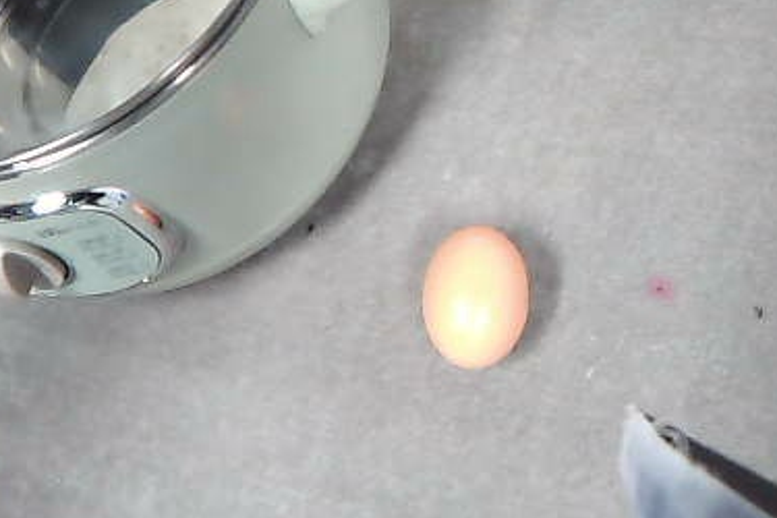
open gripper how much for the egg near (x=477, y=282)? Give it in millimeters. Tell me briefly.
A grasp on the egg near (x=477, y=282) requires a jaw opening of about 43 millimeters.
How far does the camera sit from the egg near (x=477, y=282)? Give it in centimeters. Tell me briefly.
Relative to the camera, the egg near (x=477, y=282) sits at a depth of 36.7 centimeters.
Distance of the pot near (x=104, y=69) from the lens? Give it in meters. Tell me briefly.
The pot near (x=104, y=69) appears at a camera distance of 0.490 meters.
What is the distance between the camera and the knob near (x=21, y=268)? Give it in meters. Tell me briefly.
The knob near (x=21, y=268) appears at a camera distance of 0.373 meters.
